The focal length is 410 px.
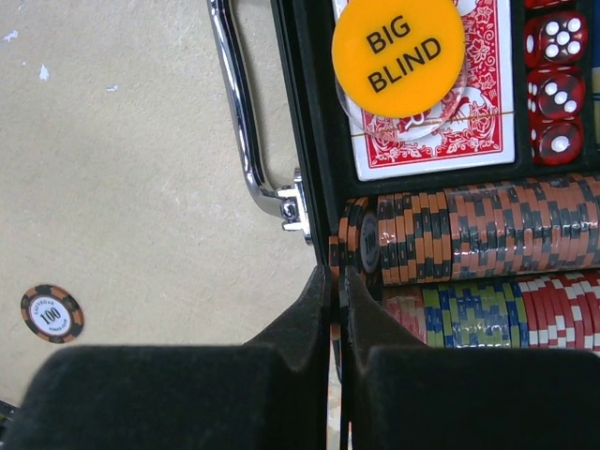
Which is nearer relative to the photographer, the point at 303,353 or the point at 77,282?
the point at 303,353

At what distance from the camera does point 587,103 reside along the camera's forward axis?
148 millimetres

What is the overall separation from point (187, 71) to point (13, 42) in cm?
9.2

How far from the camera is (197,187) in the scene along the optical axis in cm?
21.9

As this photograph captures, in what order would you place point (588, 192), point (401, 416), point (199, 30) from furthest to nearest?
point (199, 30)
point (588, 192)
point (401, 416)

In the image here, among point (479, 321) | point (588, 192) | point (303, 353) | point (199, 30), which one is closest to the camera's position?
point (303, 353)

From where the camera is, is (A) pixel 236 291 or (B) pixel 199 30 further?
(A) pixel 236 291

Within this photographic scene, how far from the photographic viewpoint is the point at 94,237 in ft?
0.80

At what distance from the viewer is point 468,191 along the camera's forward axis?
158 mm

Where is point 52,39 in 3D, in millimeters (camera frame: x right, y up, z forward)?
(-121, 91, 212)

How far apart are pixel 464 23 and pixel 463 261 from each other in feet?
0.29

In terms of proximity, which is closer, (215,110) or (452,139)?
(452,139)

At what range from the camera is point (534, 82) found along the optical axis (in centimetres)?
14.8

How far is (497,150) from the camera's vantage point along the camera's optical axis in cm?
15.7

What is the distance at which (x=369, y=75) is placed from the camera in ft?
0.50

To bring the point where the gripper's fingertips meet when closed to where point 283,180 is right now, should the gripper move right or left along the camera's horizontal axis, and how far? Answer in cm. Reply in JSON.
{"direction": "left", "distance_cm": 2.1}

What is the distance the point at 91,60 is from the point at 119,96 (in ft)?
0.07

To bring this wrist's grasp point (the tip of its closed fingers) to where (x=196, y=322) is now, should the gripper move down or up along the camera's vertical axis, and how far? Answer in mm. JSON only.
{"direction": "down", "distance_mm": 40}

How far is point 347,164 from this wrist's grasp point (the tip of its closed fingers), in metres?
0.05

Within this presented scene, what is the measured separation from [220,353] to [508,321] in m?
0.16

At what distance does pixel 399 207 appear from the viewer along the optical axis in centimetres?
16.1

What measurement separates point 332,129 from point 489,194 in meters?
0.07

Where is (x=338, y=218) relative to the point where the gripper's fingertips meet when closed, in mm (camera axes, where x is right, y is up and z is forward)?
(3, 20, 16)

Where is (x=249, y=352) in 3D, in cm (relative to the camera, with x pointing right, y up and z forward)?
(-0.4, -1.1, 3.5)

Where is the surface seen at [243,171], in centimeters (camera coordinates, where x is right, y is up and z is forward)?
(-2.7, 2.6, 20.3)

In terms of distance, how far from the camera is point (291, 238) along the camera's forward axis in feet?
0.71

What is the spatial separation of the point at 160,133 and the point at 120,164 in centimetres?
3.0
